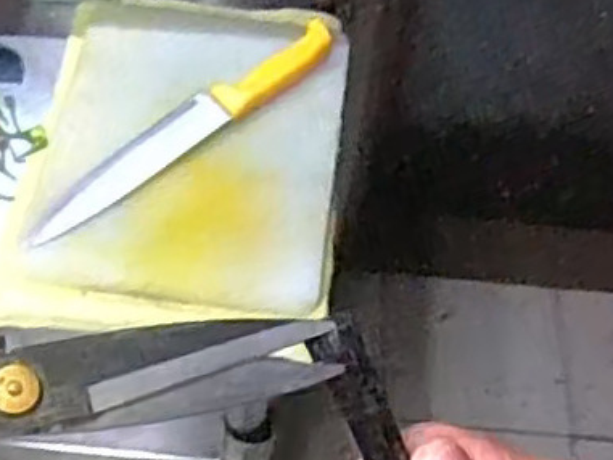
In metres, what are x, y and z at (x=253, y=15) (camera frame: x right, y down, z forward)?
(-0.049, -0.192, 0.903)

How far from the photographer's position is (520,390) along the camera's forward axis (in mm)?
1881

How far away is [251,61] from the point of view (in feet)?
2.79

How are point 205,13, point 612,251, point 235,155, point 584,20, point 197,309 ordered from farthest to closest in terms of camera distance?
point 612,251, point 584,20, point 205,13, point 235,155, point 197,309

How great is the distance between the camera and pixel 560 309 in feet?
6.63

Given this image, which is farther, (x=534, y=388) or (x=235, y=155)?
(x=534, y=388)

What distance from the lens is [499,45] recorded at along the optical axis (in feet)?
5.97

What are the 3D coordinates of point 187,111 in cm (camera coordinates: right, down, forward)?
(-9.8, -9.7, 81.6)

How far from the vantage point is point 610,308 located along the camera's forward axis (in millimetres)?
1954

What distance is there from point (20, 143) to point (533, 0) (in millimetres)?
1160

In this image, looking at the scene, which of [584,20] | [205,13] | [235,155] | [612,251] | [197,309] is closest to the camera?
[197,309]

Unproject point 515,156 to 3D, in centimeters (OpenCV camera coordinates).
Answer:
(38.5, -13.5, 192.4)

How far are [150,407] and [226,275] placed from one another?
52.3 cm

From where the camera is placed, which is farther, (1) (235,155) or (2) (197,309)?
(1) (235,155)

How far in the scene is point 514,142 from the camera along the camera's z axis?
1.91 meters

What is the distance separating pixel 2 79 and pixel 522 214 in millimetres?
1317

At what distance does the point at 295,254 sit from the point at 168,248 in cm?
9.5

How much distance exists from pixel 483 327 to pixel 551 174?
1.008ft

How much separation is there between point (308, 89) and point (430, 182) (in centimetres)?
121.1

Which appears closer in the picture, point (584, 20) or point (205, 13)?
point (205, 13)

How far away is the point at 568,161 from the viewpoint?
1879mm

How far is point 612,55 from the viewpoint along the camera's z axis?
175.1cm

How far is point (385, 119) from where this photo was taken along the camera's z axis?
1975mm
